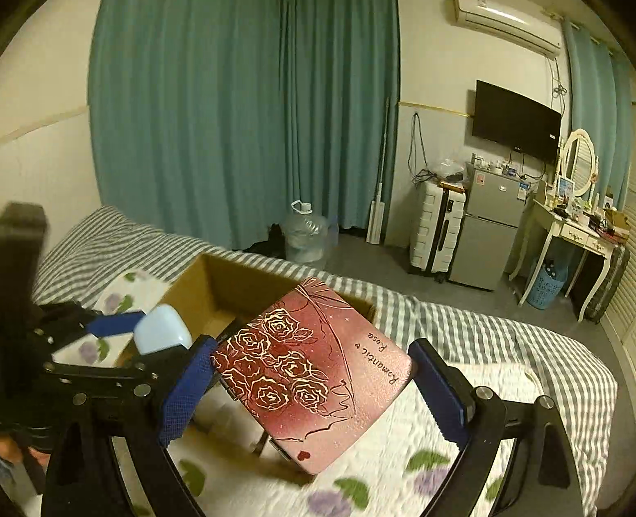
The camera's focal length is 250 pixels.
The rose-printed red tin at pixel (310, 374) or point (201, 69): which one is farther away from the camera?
point (201, 69)

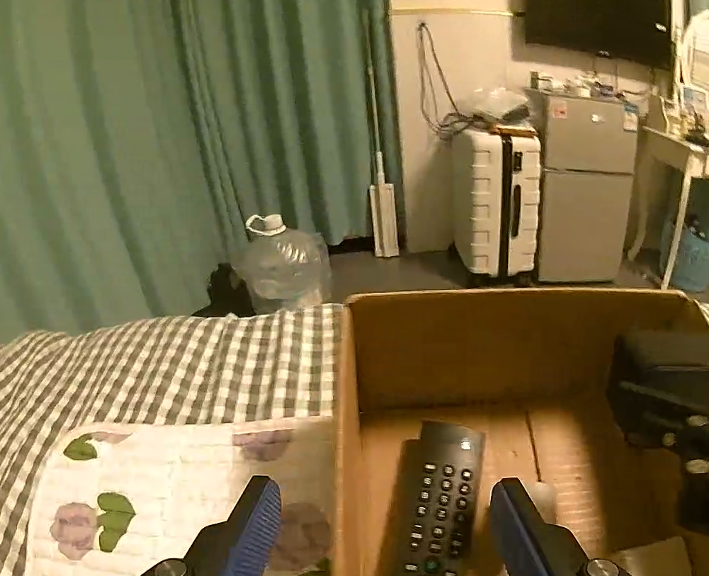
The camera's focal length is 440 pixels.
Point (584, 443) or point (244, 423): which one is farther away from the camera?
point (244, 423)

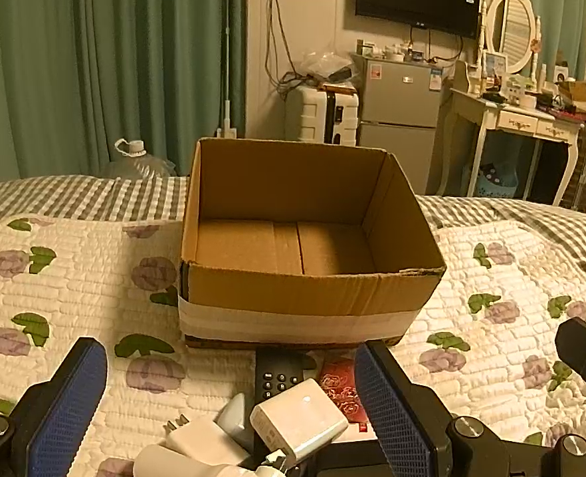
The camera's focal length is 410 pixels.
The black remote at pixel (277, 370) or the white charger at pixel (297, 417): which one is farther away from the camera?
the black remote

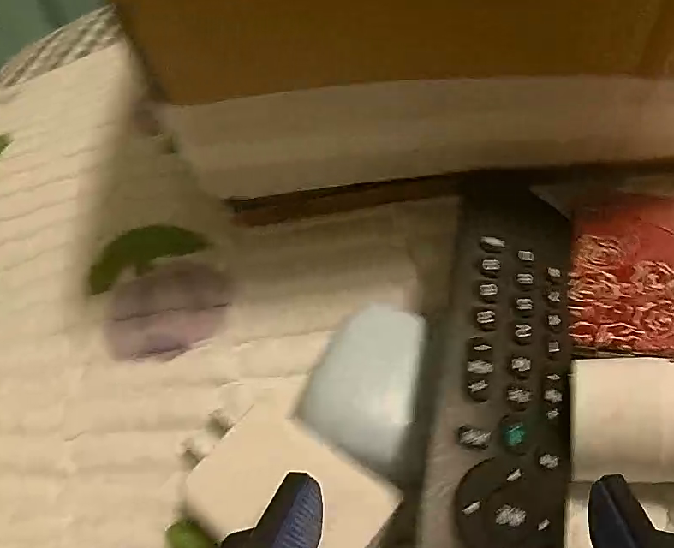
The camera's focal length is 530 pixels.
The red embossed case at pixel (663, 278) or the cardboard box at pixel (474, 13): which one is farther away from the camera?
the red embossed case

